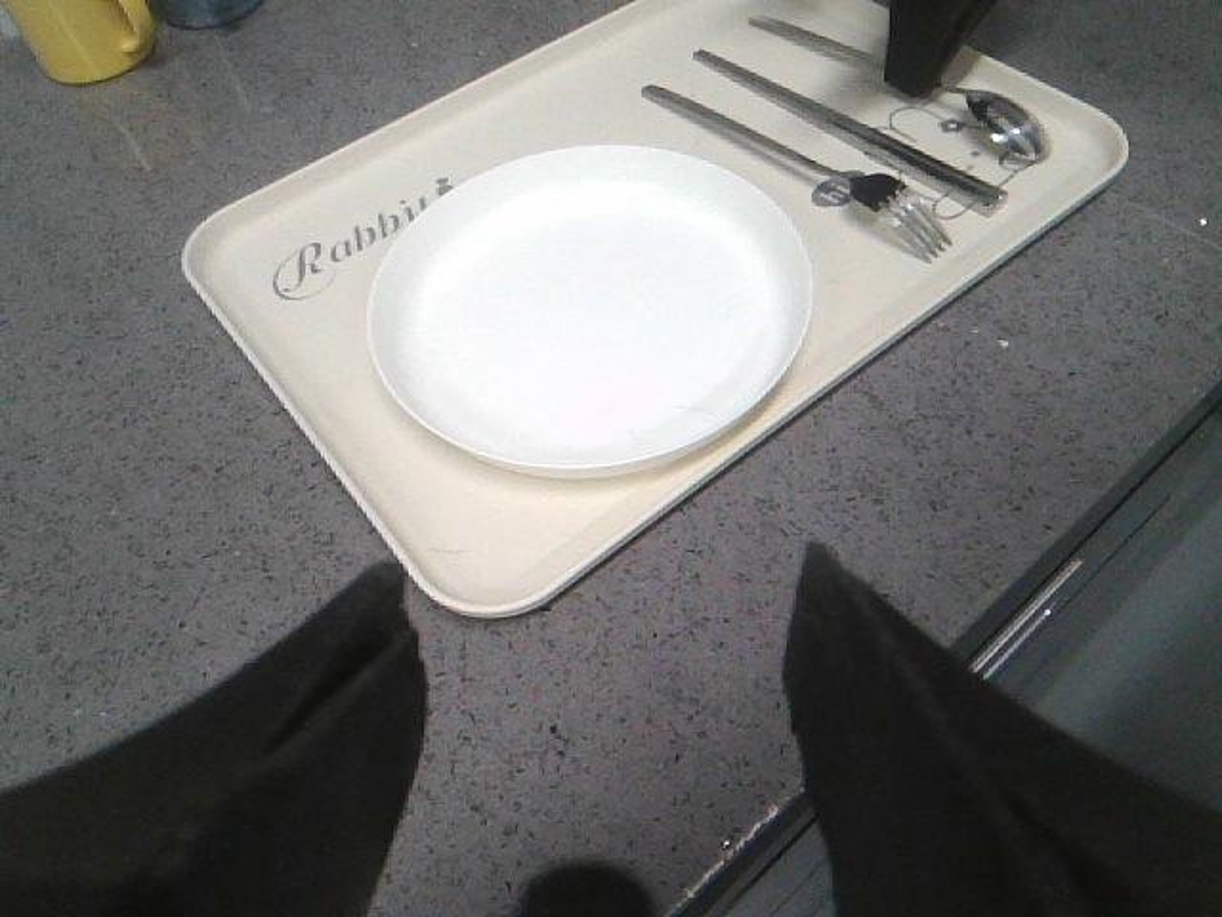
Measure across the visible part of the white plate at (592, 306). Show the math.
Physical size ≈ 18.0 cm
Edge pixels: (371, 311), (810, 311)
Apparent size = 810 - 371 = 439 px
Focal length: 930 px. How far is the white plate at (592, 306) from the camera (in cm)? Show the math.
Depth = focal length × physical size / apparent size = 930 × 18.0 / 439 = 38.1 cm
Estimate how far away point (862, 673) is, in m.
0.099
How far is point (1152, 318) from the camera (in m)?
0.377
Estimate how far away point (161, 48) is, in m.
0.569
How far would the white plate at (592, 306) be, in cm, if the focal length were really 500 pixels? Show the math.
Depth = focal length × physical size / apparent size = 500 × 18.0 / 439 = 20.5 cm
